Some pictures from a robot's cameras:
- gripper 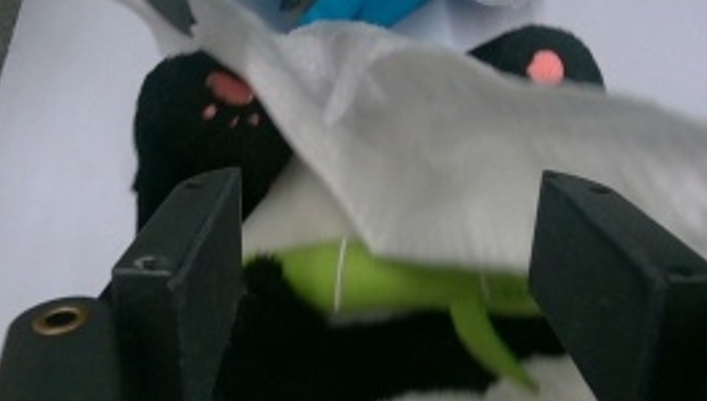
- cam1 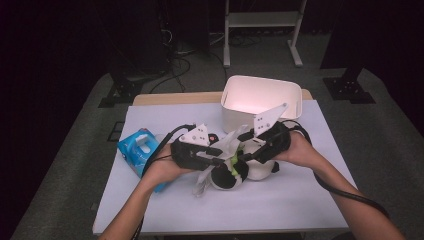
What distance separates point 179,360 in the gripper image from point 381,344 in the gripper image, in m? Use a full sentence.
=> Point 179,360 in the gripper image and point 381,344 in the gripper image are 0.087 m apart.
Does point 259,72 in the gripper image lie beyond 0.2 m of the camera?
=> No.
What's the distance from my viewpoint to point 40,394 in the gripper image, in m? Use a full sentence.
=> Relative to the camera, point 40,394 in the gripper image sits at a depth of 0.053 m.
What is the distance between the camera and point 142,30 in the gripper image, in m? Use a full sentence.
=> Looking through the camera, point 142,30 in the gripper image is about 0.320 m away.
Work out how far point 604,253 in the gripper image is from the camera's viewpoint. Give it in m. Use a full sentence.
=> Looking through the camera, point 604,253 in the gripper image is about 0.075 m away.
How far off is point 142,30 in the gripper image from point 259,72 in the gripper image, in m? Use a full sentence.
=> distance from point 259,72 in the gripper image to point 142,30 in the gripper image is roughly 0.209 m
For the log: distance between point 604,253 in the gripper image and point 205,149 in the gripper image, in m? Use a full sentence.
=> Point 205,149 in the gripper image lies at a distance from point 604,253 in the gripper image of about 0.104 m.
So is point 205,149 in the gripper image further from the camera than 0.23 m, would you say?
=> No.
